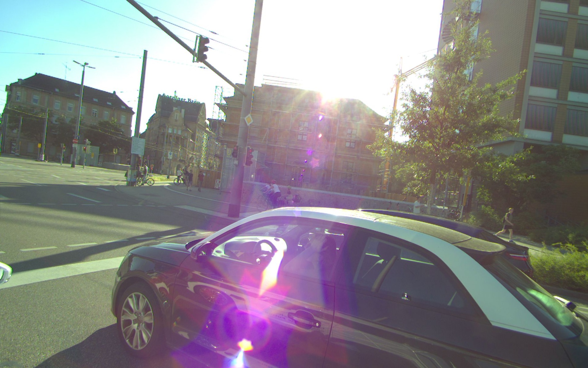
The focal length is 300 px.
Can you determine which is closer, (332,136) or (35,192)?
(35,192)

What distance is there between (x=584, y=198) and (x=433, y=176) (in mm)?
22532

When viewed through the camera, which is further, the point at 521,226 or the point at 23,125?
the point at 23,125

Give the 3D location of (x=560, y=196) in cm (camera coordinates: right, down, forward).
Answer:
(1886, 26, 2151)

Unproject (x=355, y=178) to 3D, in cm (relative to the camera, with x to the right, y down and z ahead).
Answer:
(761, -169, 3813)

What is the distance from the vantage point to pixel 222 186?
2951 cm

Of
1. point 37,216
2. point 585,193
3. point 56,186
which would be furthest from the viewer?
point 585,193

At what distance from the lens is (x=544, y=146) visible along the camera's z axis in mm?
23172

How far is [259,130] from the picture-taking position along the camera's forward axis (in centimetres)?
3816

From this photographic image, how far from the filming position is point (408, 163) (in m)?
10.3

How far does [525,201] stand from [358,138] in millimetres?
18775

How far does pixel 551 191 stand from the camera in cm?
2178

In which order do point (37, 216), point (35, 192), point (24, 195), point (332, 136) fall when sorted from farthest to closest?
point (332, 136), point (35, 192), point (24, 195), point (37, 216)

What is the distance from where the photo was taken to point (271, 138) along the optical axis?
38.2 m

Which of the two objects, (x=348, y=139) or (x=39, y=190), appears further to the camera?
(x=348, y=139)

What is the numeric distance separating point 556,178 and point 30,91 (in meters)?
95.9

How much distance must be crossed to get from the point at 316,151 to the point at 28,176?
26.5m

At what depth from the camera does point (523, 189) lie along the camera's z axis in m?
22.2

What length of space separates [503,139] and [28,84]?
94.0m

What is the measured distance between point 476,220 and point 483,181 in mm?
3657

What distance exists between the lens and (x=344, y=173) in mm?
37240

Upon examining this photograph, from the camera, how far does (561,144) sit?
2598cm

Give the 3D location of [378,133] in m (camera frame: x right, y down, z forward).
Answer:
(2.81, -1.90, 10.15)
